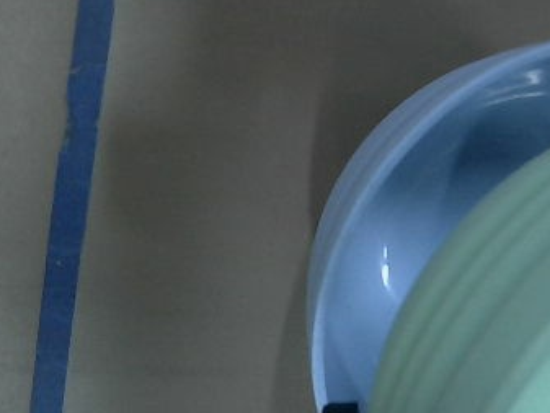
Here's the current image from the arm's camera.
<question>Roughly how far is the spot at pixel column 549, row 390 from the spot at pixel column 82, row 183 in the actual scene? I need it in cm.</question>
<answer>14.3 centimeters</answer>
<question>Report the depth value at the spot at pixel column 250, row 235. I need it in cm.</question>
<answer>24.7 centimeters</answer>
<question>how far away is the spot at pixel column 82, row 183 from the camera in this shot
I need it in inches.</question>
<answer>9.1 inches</answer>
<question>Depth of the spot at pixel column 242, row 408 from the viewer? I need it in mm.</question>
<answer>267 millimeters</answer>
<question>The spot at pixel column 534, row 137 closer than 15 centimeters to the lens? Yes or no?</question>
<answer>no</answer>
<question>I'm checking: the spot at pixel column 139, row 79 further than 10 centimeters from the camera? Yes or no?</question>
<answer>yes</answer>
